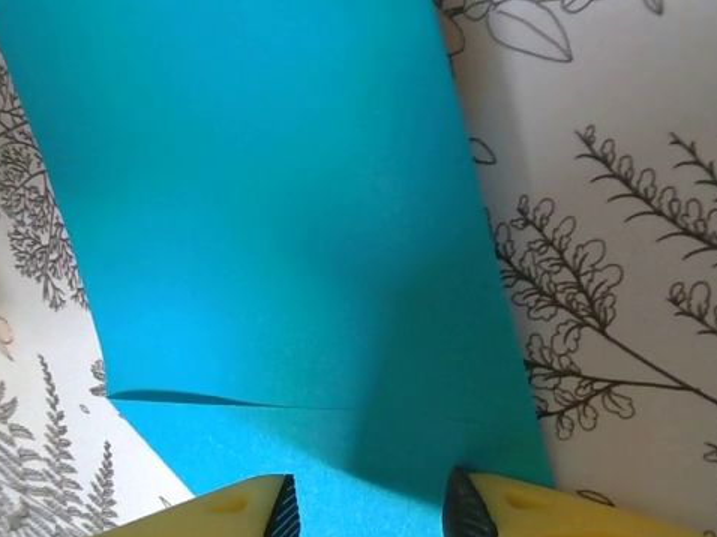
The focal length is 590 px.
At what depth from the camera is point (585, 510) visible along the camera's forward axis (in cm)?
7.3

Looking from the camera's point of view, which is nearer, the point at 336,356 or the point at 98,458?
the point at 336,356

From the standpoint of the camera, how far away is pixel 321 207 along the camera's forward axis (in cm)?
9.3

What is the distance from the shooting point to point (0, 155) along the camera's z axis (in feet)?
0.45

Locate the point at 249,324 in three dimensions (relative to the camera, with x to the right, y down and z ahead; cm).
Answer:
(-2.0, 1.0, 10.7)

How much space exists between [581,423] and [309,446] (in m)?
0.05

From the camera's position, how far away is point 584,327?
3.02 inches

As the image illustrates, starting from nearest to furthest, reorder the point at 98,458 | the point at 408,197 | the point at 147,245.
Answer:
the point at 408,197 → the point at 147,245 → the point at 98,458

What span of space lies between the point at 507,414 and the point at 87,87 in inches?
3.86

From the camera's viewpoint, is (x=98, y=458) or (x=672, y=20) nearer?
(x=672, y=20)

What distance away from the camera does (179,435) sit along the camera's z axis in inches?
4.92

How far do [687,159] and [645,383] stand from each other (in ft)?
0.09

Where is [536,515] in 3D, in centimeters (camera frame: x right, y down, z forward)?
(2.3, 3.1, 7.3)

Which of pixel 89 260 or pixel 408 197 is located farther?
pixel 89 260

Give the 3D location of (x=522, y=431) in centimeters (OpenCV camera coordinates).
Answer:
(2.4, 2.4, 8.4)

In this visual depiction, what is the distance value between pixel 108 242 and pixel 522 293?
86 millimetres

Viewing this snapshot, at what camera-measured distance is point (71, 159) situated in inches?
4.82

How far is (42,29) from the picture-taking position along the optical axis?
118 millimetres

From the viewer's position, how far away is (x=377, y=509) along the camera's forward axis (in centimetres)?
10.1

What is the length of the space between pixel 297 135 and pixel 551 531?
66mm

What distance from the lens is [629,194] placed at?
71 millimetres

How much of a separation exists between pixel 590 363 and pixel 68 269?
0.11 metres

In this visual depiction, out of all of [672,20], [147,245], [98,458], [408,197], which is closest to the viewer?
[672,20]
